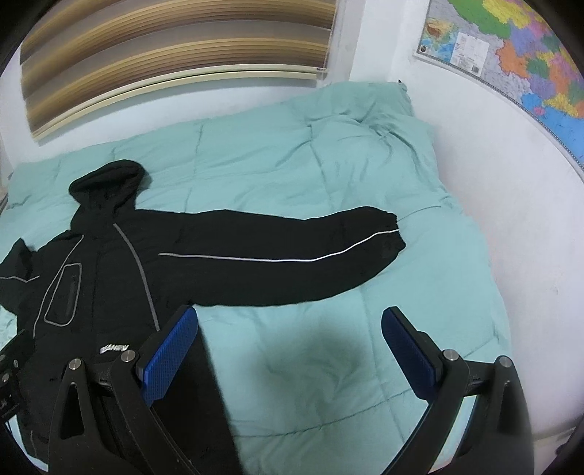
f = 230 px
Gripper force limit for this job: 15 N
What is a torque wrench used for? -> A torque wrench is used to tighten a bolt or nut to a specific torque.
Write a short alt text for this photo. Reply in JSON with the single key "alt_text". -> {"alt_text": "A black jacket with pale piping lies on a light teal sheet, with black gripper fingers in the foreground."}
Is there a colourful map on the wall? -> Yes, at the upper right.
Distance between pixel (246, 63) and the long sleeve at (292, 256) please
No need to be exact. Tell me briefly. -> Somewhere around 78 centimetres.
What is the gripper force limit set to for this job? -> The gripper force limit is set to 15 N.
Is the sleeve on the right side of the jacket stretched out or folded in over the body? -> The sleeve is stretched out to the side.
